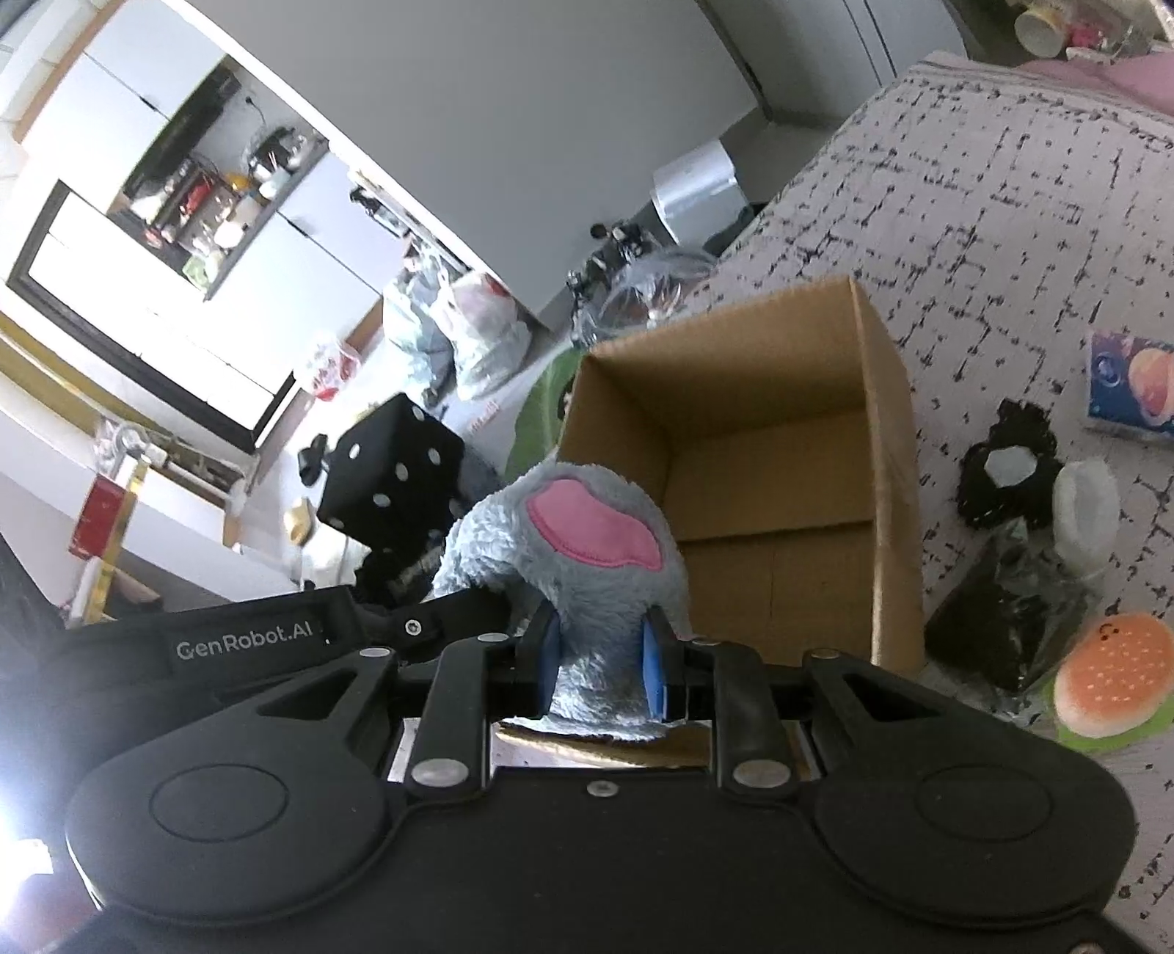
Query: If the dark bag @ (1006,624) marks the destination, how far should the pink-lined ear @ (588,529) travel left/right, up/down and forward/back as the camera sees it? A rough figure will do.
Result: right by 0.17 m, down by 0.04 m and forward by 0.03 m
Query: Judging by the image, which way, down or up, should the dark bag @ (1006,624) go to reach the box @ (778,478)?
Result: up
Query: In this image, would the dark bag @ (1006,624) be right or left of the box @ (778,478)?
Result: right
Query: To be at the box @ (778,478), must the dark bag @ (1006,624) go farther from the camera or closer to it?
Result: farther
